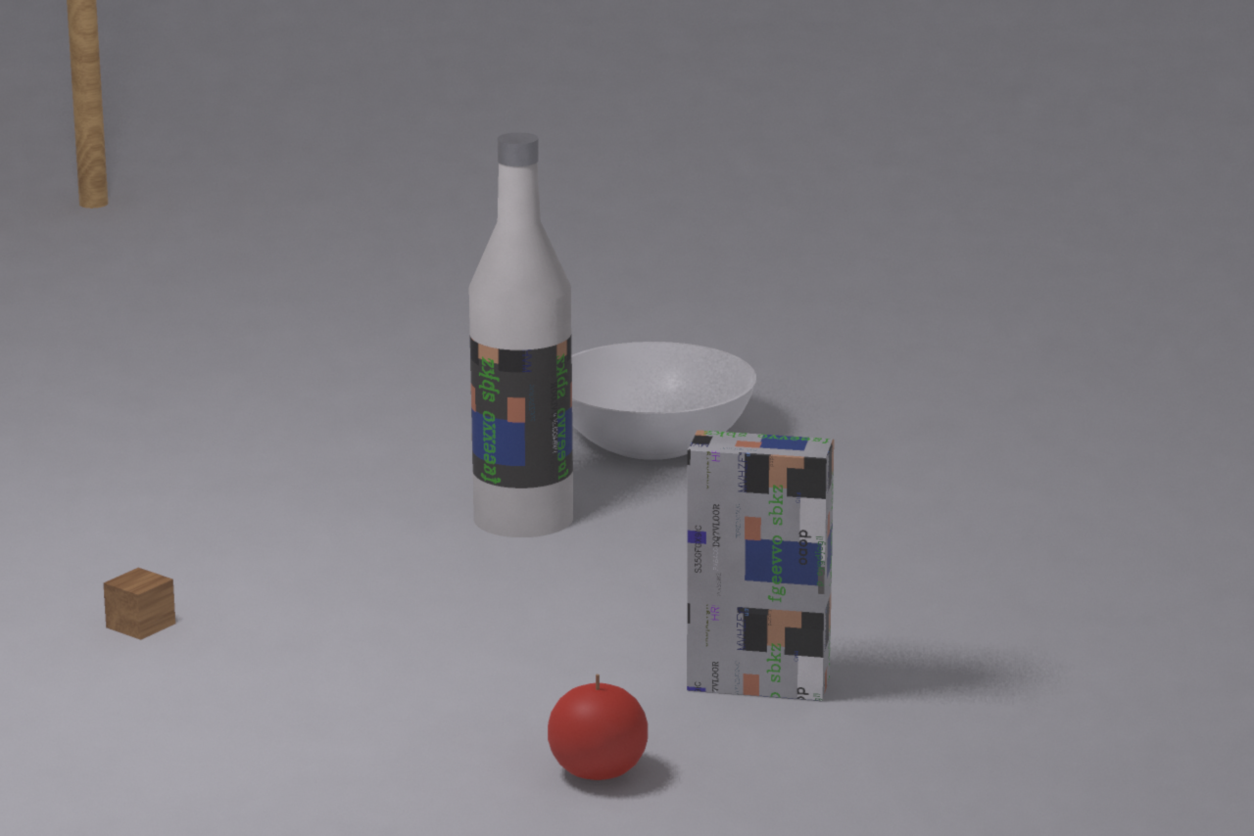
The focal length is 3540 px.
<question>Has the surface at 858,288 got more than 1 m of space between it and the camera?</question>
<answer>Yes</answer>
<question>is the surface at 500,322 further away than 1 m from cam</question>
<answer>Yes</answer>
<question>How far back from the lens is the bowl at pixel 656,387 in m? A rough figure will do.</question>
<answer>Roughly 2.9 m.</answer>
